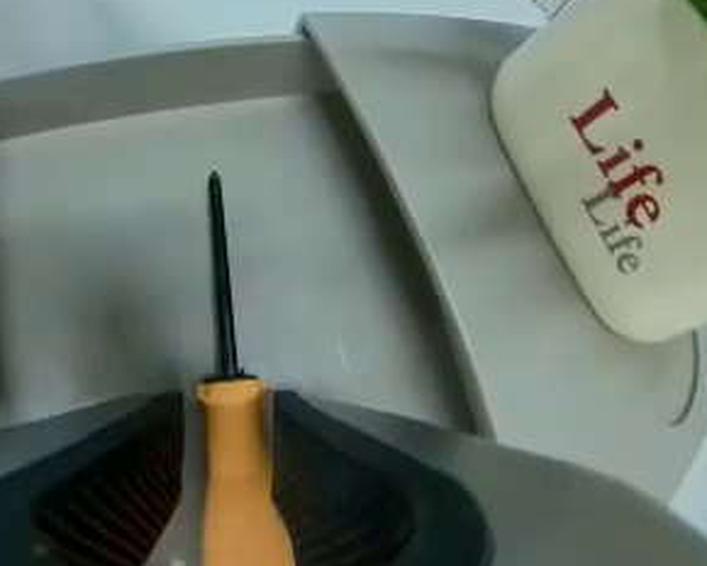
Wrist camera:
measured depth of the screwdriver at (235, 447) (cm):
10.4
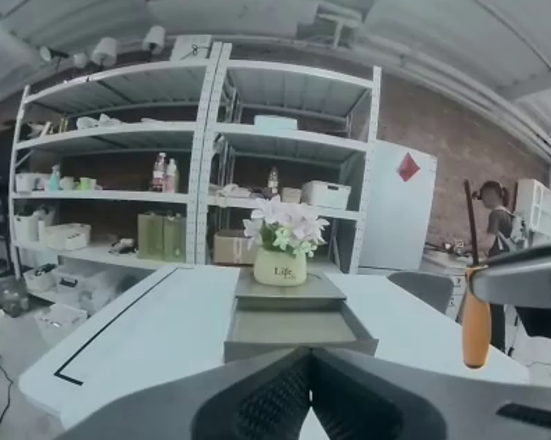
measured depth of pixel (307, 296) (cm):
40.6
